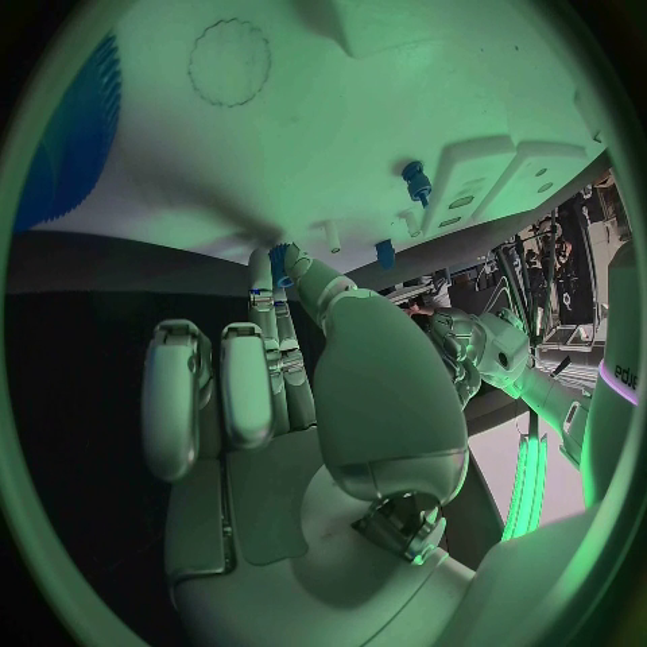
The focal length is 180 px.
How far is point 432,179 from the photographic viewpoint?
0.10 meters

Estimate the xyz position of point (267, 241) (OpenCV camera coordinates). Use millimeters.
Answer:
(-36, -47, 123)

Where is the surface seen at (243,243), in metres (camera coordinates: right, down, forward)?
(-0.050, -0.043, 0.112)

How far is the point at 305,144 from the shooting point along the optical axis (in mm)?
61

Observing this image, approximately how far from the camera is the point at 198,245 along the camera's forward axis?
0.09 metres

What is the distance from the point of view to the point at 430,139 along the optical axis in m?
0.06

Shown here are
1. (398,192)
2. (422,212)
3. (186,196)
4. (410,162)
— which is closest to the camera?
(186,196)

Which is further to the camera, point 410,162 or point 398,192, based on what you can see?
point 398,192

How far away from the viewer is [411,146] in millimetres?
68

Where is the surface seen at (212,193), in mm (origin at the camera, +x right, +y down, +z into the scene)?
(-47, -46, 65)

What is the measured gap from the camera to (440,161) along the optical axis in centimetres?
7.7

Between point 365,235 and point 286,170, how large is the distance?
0.11 meters

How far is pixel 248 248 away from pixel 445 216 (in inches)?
6.95

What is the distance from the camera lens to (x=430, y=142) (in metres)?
0.07

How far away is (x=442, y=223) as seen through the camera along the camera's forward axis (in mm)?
151

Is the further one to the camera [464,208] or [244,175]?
[464,208]

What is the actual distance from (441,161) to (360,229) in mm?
82

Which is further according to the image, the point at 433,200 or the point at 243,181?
the point at 433,200

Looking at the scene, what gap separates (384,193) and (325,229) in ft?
0.16

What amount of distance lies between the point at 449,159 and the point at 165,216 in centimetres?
15.3

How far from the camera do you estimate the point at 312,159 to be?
69 mm

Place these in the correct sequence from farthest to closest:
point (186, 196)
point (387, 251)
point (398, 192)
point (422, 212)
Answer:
1. point (387, 251)
2. point (422, 212)
3. point (398, 192)
4. point (186, 196)

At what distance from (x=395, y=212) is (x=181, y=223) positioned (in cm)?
14.9
